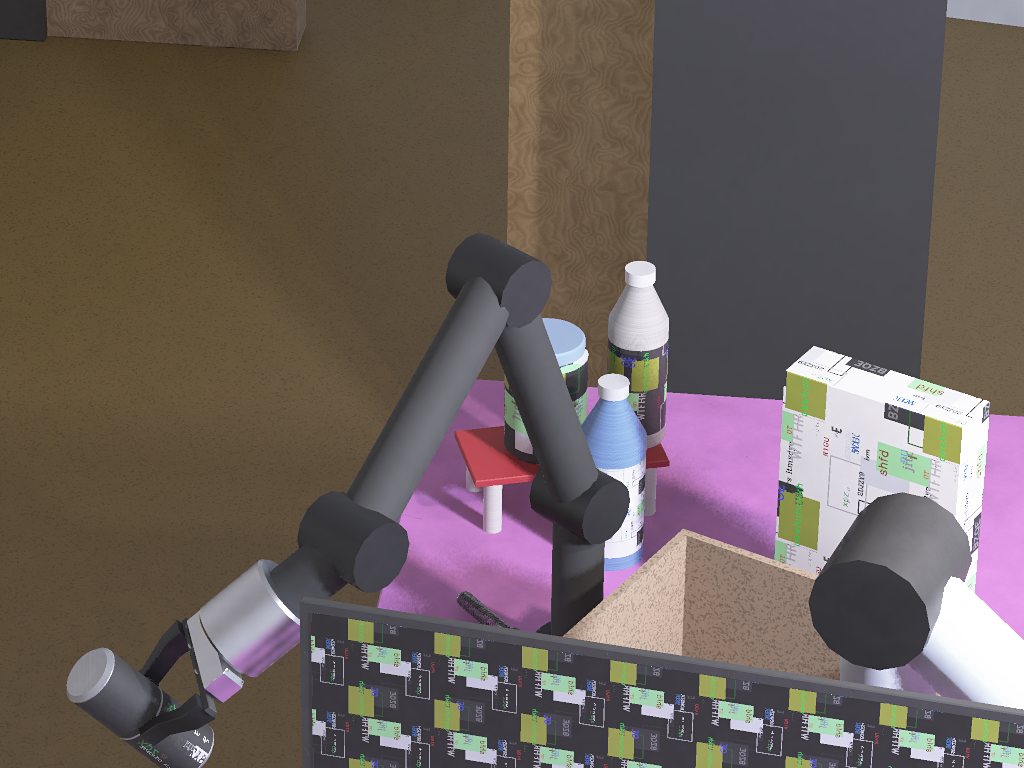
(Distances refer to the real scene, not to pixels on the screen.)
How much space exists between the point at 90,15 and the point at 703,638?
10.517 feet

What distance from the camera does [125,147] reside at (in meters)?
6.48

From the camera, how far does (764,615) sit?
3759mm

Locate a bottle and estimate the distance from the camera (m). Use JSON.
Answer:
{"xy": [641, 348], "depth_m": 4.040}

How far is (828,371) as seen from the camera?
375.2cm

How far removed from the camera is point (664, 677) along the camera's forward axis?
3.10 m

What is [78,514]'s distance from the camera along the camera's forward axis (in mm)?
5555

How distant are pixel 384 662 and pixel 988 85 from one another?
12.174 ft

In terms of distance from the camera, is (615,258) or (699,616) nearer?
(699,616)

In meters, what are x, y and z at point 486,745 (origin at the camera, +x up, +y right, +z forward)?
(-0.279, -0.020, 3.179)

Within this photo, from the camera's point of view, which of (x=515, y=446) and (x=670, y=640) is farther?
(x=515, y=446)

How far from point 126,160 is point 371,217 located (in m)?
0.43

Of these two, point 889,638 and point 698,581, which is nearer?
point 889,638

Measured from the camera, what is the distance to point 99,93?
663.7cm

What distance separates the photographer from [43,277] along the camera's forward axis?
6.12m

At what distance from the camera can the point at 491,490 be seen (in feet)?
13.30

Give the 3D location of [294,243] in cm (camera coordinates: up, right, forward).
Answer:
(21.2, -32.8, 621.4)

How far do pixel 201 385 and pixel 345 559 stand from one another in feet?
8.24
